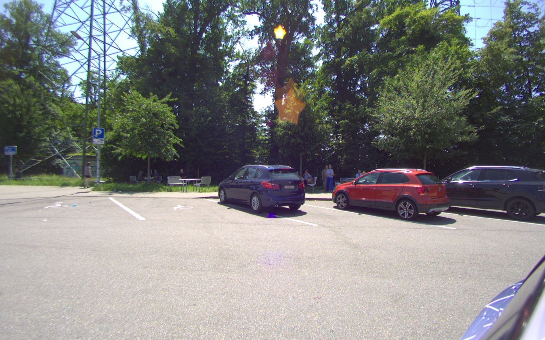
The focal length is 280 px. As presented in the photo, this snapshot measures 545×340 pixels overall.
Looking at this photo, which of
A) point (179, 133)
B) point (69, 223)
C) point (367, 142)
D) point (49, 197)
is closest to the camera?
point (69, 223)

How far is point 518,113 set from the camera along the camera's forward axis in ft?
64.8

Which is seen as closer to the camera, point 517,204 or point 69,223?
point 69,223

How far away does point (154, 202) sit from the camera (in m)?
11.6

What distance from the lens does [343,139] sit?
2597cm

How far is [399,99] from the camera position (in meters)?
17.6

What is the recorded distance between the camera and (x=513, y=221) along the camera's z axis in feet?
25.8

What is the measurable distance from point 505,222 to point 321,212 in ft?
16.5

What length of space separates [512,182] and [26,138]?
117ft

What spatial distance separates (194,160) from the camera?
28602 mm

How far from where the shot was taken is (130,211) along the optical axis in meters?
9.23

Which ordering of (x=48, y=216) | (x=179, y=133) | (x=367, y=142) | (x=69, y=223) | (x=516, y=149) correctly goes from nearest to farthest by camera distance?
(x=69, y=223) < (x=48, y=216) < (x=516, y=149) < (x=367, y=142) < (x=179, y=133)

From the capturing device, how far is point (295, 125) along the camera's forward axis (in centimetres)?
1765

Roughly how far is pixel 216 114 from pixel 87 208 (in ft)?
67.4

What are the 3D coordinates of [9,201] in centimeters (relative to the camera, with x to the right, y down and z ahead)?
(-1069, 140, 1161)

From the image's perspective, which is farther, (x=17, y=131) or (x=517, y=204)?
(x=17, y=131)

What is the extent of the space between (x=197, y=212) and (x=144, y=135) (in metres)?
11.2

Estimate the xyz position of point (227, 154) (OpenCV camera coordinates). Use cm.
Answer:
(-465, -132, 3191)

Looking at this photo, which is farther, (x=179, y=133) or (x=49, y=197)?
(x=179, y=133)

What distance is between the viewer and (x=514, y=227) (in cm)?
717

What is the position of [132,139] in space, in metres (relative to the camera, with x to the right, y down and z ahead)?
(-8.45, -1.63, 17.48)

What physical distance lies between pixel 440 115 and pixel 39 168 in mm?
53200

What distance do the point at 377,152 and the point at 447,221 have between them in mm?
16205
